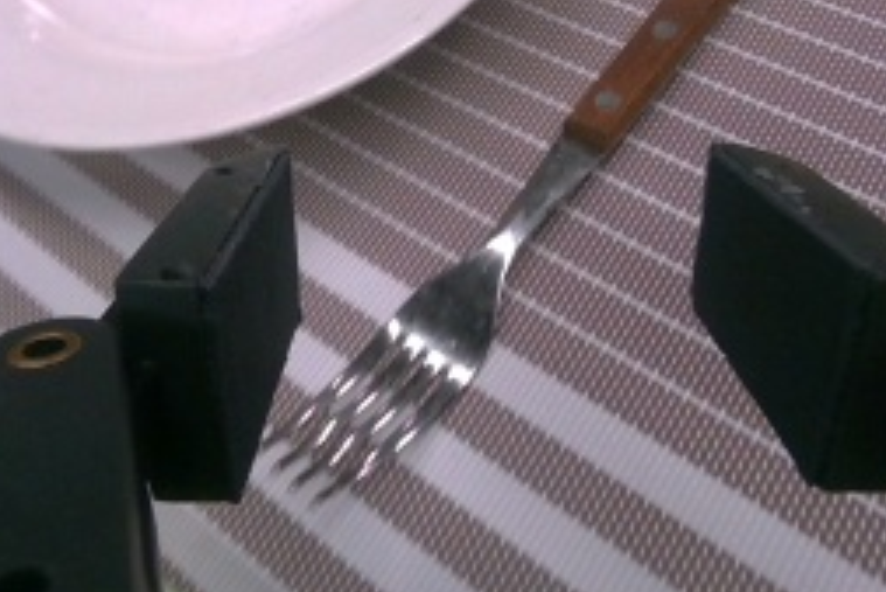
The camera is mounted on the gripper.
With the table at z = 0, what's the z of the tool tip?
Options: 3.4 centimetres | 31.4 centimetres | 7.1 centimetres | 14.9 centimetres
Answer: 7.1 centimetres
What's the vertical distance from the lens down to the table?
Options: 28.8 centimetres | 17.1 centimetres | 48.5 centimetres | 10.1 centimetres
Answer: 17.1 centimetres
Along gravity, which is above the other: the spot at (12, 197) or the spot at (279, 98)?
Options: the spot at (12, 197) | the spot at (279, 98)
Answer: the spot at (279, 98)
